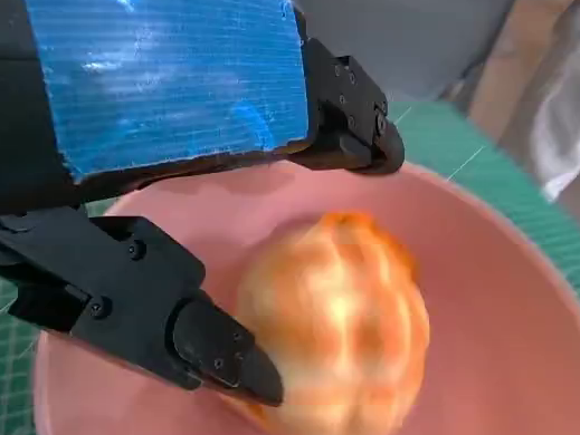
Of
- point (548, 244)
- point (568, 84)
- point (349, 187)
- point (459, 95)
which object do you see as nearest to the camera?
point (349, 187)

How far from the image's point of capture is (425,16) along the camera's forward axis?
2.953 ft

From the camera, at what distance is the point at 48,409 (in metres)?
0.117

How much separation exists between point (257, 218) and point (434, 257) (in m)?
0.091

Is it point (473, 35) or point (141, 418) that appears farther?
point (473, 35)

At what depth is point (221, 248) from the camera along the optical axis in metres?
0.213

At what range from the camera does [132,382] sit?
0.159 meters

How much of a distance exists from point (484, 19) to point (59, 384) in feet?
3.241

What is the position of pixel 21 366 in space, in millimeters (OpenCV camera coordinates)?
(-131, 73, 219)

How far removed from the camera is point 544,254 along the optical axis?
0.338m

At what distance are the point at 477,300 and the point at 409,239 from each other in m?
0.044

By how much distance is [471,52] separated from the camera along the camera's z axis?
92.1 centimetres

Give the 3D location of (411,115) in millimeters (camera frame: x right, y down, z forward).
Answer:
(134, -112, 474)

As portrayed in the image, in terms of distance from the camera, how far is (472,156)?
430 millimetres

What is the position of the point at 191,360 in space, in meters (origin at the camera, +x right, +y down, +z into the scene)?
(-0.019, 0.029, 0.089)

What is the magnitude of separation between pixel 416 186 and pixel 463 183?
0.206 m

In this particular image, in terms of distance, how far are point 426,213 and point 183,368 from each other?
156 millimetres

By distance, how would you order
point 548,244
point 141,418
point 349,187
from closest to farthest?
1. point 141,418
2. point 349,187
3. point 548,244

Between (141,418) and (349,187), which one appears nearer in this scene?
(141,418)

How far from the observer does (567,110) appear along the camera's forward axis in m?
0.760

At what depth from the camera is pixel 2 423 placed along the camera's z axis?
201 millimetres

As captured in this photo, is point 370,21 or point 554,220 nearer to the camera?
point 554,220
